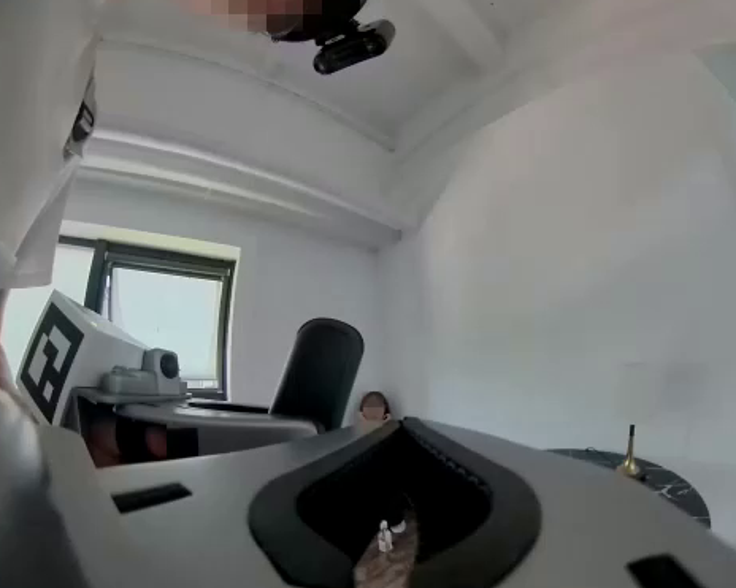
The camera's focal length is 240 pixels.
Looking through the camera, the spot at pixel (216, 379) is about 1.44 m away.
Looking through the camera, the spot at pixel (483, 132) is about 1.24 m away.
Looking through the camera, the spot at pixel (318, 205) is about 1.43 m away.
